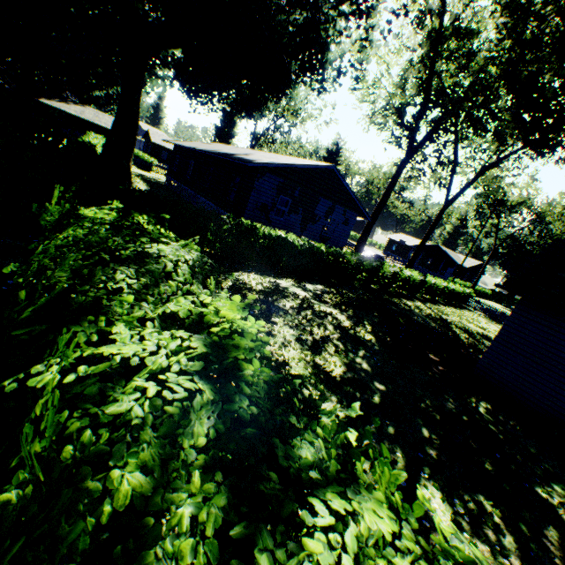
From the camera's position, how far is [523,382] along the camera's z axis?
9.27 metres

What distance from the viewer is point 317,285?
47.5 ft

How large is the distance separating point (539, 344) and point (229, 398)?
11536mm

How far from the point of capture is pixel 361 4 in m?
15.1

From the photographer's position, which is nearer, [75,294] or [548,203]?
[75,294]

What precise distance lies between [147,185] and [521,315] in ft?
82.5

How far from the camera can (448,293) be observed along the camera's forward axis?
1097 inches

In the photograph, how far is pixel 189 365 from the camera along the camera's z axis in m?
1.62

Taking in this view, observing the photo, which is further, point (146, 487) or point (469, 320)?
point (469, 320)

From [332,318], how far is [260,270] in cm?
416

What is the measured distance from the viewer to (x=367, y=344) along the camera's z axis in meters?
9.38

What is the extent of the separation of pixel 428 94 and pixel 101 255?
79.1 ft

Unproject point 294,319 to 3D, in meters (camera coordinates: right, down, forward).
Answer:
(0.38, 1.17, 9.05)

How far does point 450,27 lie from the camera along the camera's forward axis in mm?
17562

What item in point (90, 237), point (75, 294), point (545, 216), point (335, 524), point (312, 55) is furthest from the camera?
point (545, 216)

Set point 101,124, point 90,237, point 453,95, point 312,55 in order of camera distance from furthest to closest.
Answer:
point 101,124 → point 453,95 → point 312,55 → point 90,237

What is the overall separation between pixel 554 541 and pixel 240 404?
254 inches

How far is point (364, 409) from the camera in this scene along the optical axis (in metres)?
5.88

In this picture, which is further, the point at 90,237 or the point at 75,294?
the point at 90,237

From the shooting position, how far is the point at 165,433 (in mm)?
1054

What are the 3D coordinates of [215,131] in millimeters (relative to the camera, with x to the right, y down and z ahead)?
(-14296, -32474, 60594)

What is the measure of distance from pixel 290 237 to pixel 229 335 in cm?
1291

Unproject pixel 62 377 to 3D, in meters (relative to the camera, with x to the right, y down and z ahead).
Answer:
(-1.26, 0.54, 1.61)
